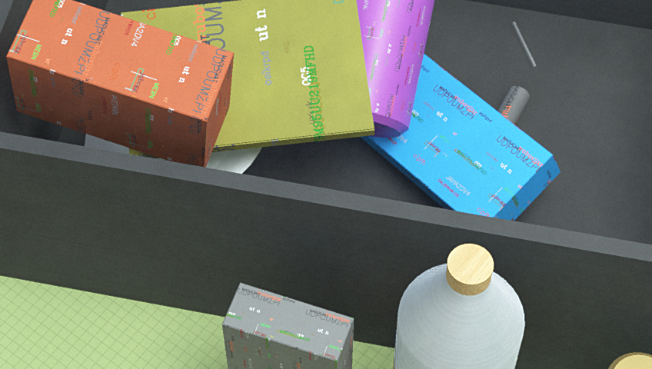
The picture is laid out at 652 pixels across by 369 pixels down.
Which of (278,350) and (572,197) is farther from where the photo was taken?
(572,197)

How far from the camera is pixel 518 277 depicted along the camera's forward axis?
3.705ft

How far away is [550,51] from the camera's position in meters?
1.44

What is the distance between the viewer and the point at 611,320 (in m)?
1.16

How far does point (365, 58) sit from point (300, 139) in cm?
10.2

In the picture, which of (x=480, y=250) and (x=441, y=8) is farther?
(x=441, y=8)

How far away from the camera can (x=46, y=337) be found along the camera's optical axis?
128.3cm

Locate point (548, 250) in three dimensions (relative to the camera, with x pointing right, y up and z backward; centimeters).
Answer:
(16.3, -4.8, -108.7)

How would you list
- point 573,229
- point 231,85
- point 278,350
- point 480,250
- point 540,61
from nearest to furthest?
1. point 480,250
2. point 278,350
3. point 231,85
4. point 573,229
5. point 540,61

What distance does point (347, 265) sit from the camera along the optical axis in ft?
3.83

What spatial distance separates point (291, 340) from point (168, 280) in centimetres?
20.1

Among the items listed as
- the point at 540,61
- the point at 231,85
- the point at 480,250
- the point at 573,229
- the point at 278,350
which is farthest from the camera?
the point at 540,61

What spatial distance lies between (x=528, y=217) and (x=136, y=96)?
16.01 inches

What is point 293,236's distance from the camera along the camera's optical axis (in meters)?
1.15

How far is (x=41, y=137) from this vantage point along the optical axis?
1335 millimetres

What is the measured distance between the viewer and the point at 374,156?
1377 mm

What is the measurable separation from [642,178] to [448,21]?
0.25m

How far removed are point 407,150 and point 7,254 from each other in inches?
14.19

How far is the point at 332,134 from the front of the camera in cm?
121.3

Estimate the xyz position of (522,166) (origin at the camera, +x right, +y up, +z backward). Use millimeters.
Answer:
(169, 16, -1280)

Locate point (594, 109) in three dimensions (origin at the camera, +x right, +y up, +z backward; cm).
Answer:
(25.4, 7.1, -140.4)

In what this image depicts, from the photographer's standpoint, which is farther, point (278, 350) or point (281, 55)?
point (281, 55)

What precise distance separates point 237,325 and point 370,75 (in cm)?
27.8
